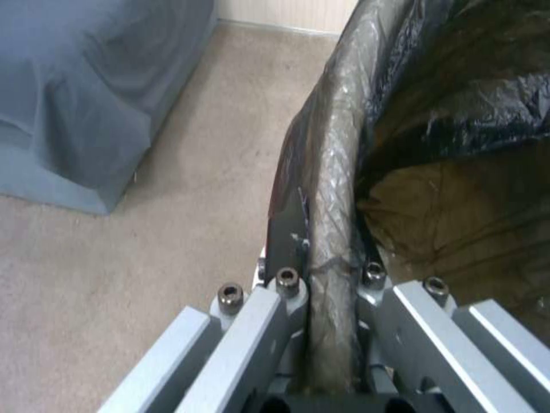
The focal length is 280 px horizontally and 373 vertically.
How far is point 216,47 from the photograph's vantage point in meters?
1.020

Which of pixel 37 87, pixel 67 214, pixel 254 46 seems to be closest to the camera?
pixel 37 87

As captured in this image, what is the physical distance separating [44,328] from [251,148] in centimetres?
52.1

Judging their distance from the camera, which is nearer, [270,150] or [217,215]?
[217,215]

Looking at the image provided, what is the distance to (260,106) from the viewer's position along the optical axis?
33.38 inches

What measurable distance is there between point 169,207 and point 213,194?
0.105 metres

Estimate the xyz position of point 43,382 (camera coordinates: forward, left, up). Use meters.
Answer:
(0.455, 0.381, -0.212)

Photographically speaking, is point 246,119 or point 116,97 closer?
point 116,97

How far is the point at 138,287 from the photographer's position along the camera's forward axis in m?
0.546

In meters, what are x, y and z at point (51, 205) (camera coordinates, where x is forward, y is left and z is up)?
(0.633, 0.511, 0.010)

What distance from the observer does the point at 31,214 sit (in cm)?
62.5

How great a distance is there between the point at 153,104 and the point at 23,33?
0.754 feet

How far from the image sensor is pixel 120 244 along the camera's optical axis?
0.592m

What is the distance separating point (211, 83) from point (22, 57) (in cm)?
55.3

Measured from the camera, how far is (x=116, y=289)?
0.540 meters

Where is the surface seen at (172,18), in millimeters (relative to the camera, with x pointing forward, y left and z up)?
(660, 243, 345)

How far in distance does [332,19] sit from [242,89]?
1.417ft

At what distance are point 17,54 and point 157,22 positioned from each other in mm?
270

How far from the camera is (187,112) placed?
0.825m

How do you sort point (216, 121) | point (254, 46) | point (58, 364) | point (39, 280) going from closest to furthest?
point (58, 364)
point (39, 280)
point (216, 121)
point (254, 46)

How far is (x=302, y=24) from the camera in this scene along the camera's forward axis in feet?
3.526

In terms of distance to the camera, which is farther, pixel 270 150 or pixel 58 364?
pixel 270 150

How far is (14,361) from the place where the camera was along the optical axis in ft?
1.541
